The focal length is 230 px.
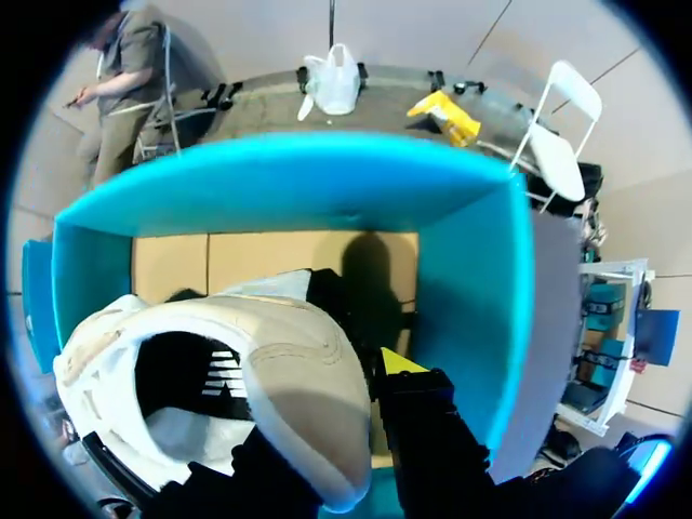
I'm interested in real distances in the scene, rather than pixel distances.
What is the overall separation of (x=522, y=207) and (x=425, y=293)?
123mm

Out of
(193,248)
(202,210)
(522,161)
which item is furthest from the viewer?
(522,161)

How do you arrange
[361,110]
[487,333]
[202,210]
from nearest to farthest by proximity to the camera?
[487,333] → [202,210] → [361,110]

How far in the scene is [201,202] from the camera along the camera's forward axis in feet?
0.364

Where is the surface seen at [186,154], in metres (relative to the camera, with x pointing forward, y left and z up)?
(0.066, 0.074, 0.047)

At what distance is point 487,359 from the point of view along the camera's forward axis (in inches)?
3.83

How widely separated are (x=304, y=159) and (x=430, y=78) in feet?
5.260

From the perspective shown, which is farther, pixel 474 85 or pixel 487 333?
pixel 474 85

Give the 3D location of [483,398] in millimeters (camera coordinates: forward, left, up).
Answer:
(93, -65, -70)

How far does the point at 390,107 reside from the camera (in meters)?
1.054

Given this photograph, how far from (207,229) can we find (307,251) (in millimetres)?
102

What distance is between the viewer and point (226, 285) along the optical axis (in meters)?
0.196

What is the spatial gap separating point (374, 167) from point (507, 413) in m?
0.132

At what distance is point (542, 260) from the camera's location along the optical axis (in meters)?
0.243

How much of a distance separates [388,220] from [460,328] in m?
0.093

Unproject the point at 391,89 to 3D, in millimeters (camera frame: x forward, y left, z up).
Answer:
(1065, -185, 1067)

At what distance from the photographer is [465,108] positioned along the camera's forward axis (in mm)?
1115

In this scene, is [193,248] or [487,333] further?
[193,248]

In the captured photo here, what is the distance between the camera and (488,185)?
0.090m

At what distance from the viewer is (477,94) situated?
1132mm

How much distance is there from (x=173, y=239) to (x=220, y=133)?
1.229m

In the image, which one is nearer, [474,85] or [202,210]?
[202,210]

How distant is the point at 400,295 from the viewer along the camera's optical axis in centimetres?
21.1
